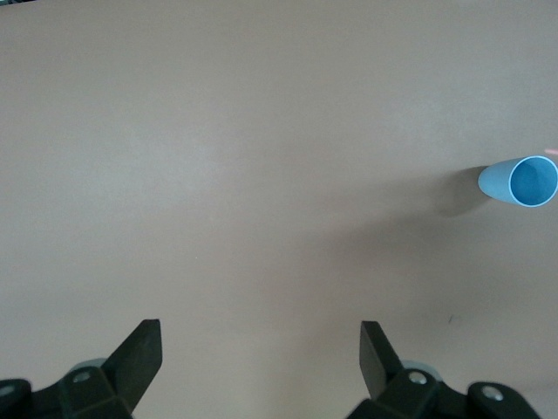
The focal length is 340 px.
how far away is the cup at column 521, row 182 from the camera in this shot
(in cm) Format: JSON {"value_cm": 57.4}
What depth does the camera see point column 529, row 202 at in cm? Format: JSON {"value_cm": 53.5}
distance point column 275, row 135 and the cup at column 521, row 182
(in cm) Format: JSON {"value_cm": 43.3}
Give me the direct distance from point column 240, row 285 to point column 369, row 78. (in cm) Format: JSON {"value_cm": 44.4}
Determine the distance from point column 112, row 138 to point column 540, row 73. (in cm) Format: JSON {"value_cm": 77.1}
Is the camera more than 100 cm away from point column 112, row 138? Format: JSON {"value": false}
